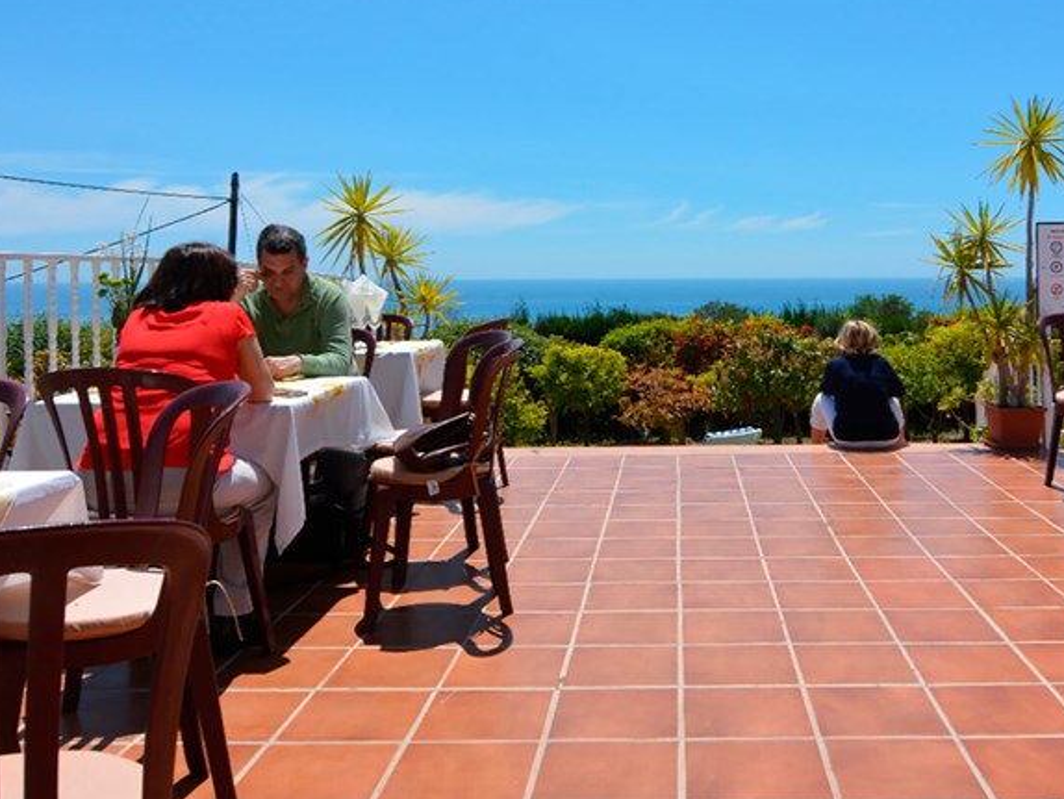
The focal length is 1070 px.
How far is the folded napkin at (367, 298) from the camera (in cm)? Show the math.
Opposite edges: (365, 274), (365, 329)
Physical size: about 26.1 cm
Apparent size = 329 - 274 = 55 px
Distance = focal length * physical size / apparent size = 1070 * 26.1 / 55 = 507.8 cm
